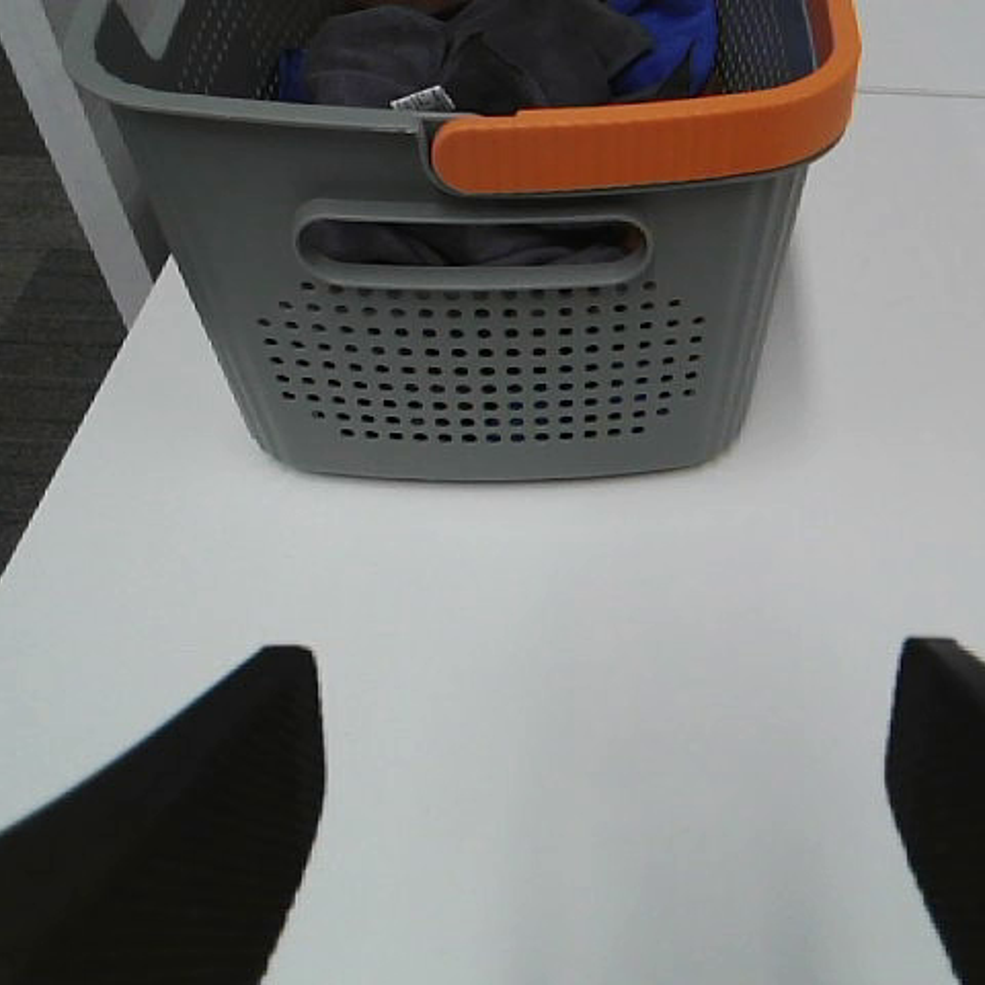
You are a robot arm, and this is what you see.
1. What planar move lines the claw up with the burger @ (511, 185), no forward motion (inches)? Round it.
no burger in this image
